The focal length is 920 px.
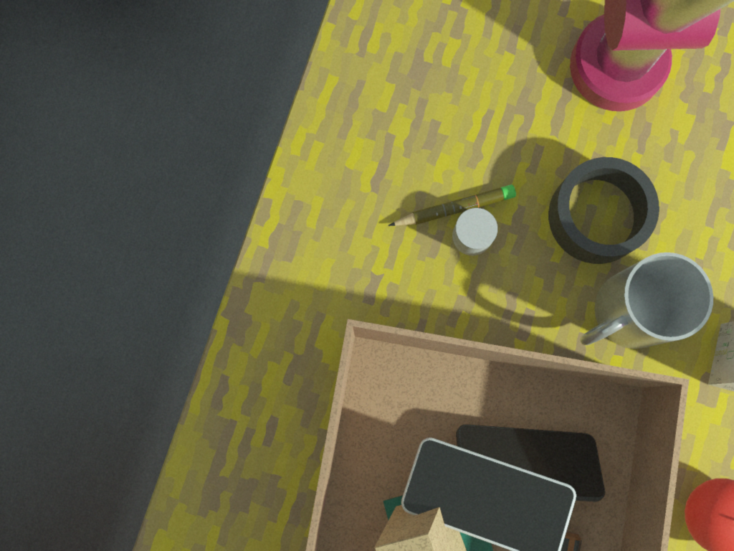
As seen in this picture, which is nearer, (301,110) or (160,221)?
(301,110)

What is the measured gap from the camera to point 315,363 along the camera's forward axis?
3.024ft

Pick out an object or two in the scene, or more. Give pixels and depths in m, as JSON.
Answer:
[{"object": "cylinder", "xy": [474, 232], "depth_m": 0.899}]

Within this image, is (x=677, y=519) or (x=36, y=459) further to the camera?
(x=36, y=459)

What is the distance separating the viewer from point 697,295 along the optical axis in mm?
850

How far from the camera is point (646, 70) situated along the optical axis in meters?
0.903

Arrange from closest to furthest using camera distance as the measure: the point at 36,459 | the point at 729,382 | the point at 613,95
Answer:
the point at 729,382 → the point at 613,95 → the point at 36,459

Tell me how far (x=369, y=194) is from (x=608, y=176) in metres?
0.241

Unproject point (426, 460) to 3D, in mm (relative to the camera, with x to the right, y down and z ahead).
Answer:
(54, 168, 841)

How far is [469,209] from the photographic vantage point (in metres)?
0.902

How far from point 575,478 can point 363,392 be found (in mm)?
218

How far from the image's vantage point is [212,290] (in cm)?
170.3

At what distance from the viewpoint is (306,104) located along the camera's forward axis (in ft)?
3.150

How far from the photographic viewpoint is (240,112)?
1752 millimetres

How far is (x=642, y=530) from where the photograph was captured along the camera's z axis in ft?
2.745

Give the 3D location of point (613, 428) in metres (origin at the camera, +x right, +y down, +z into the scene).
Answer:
(0.243, 0.150, 0.909)

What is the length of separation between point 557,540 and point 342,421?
0.232 m

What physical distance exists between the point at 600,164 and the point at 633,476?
30.4 centimetres
